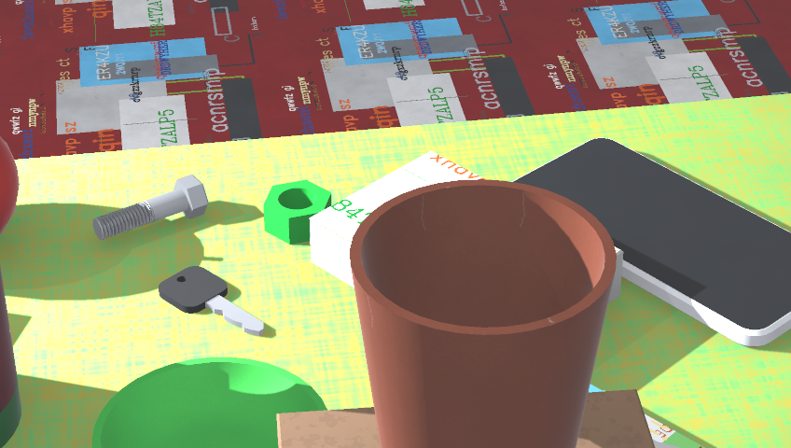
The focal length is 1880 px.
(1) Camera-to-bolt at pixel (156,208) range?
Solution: 79.0 centimetres
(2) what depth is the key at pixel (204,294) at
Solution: 75.3 centimetres
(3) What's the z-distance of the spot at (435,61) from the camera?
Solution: 274.0 centimetres
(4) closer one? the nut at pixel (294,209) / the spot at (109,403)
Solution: The spot at (109,403)
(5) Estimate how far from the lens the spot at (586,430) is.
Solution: 57.5 centimetres
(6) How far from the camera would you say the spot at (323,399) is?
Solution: 70.4 centimetres
